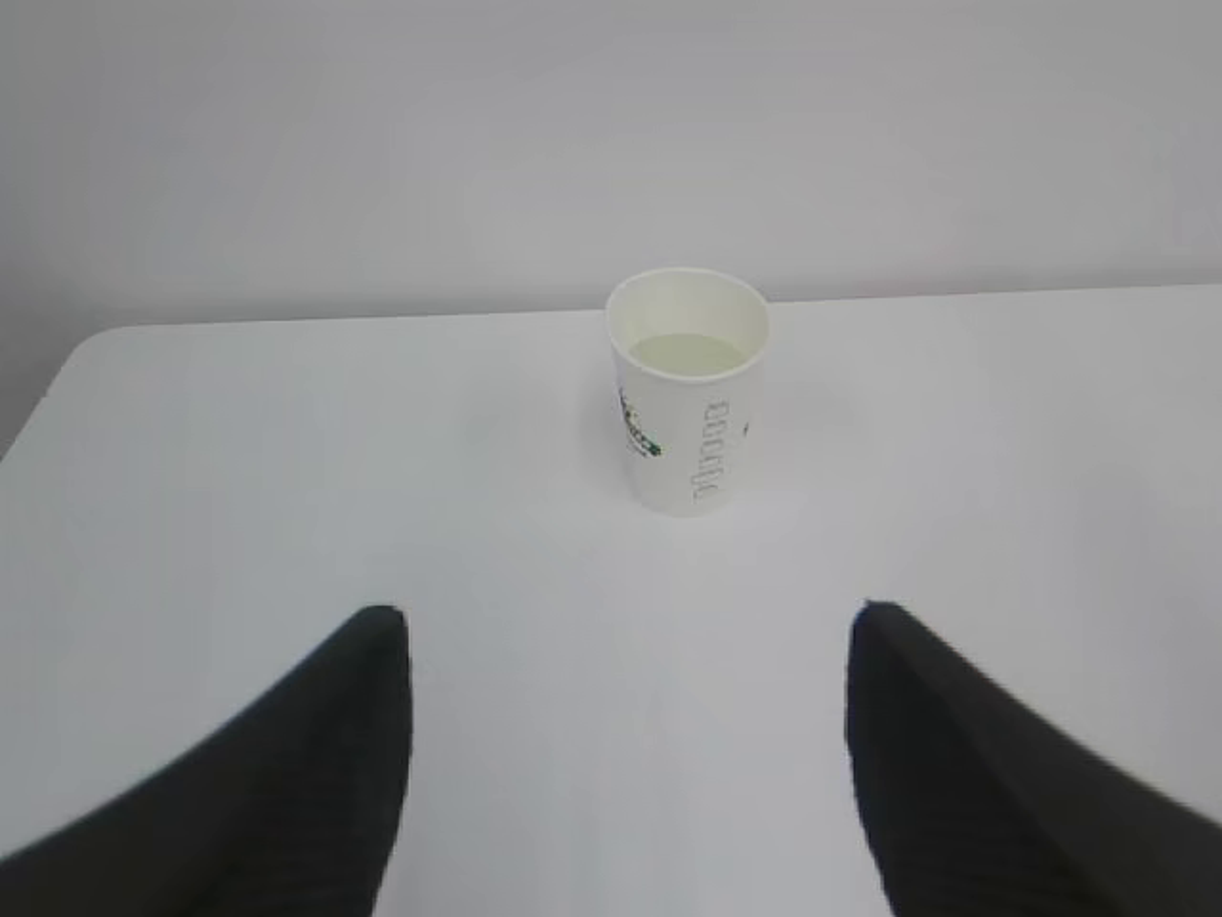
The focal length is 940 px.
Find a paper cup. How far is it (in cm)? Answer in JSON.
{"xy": [688, 388], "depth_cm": 42.8}
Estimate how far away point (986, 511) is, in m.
0.510
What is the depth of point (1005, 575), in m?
0.478
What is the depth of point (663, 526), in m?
0.511
